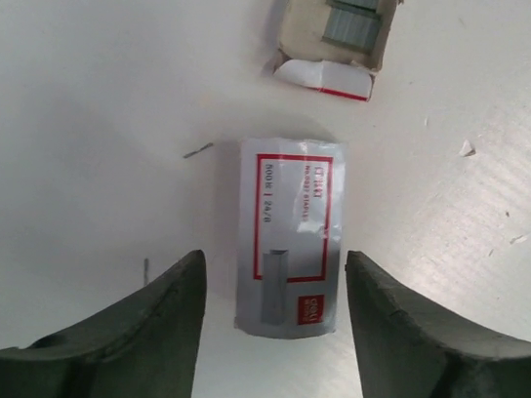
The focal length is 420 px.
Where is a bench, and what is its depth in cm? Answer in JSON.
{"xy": [11, 121], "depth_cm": 16.2}
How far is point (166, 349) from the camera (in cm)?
9.6
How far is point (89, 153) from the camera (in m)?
0.162
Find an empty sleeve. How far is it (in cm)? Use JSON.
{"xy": [289, 233], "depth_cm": 14.2}
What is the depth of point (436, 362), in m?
0.064
